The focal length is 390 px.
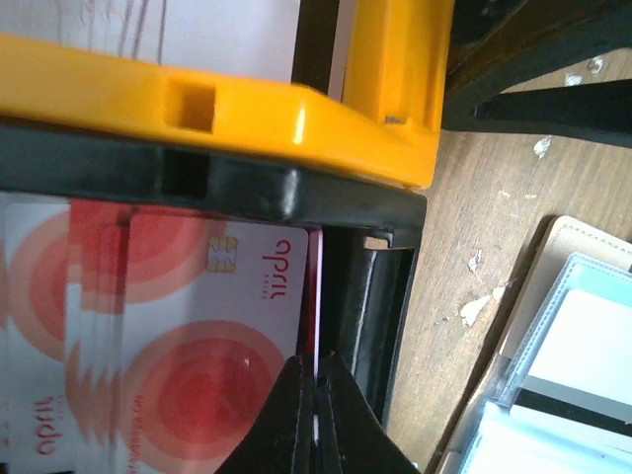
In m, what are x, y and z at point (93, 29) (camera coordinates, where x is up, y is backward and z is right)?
(0.055, -0.100, -0.058)

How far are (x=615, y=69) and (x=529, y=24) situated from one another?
95 mm

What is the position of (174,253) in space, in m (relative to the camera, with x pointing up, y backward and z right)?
(-0.003, -0.109, -0.040)

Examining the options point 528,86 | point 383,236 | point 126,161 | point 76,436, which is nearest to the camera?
point 126,161

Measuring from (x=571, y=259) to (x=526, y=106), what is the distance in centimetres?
6.1

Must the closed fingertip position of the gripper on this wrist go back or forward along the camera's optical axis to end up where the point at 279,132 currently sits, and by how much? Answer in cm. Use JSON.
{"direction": "back", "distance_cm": 3.7}

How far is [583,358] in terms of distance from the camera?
143mm

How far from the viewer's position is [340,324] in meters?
0.102

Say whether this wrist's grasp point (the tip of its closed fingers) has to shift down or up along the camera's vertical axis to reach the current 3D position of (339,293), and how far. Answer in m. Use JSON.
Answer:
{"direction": "up", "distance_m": 0.020}

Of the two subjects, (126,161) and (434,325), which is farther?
(434,325)

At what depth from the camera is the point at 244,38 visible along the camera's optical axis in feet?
0.355

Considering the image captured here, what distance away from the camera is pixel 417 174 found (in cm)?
9.6

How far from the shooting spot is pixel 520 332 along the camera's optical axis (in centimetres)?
14.5

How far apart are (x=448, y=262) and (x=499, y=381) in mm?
50

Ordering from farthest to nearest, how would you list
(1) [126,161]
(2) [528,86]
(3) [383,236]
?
(2) [528,86], (3) [383,236], (1) [126,161]

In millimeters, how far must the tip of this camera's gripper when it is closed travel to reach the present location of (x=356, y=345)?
14

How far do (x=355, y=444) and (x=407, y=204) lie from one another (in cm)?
5.8

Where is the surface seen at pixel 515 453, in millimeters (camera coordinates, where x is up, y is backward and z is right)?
(-82, -148, 78)

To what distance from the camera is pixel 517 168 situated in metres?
0.144

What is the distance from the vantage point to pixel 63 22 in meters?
0.099

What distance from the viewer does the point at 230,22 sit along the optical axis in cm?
10.7

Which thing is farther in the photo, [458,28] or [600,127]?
[458,28]

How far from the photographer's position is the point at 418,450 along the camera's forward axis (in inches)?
6.07

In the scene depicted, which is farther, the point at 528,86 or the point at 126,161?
the point at 528,86

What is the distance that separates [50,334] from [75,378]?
0.050ft

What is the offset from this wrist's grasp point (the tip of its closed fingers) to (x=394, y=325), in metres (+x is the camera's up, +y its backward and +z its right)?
(0.010, -0.016, 0.022)
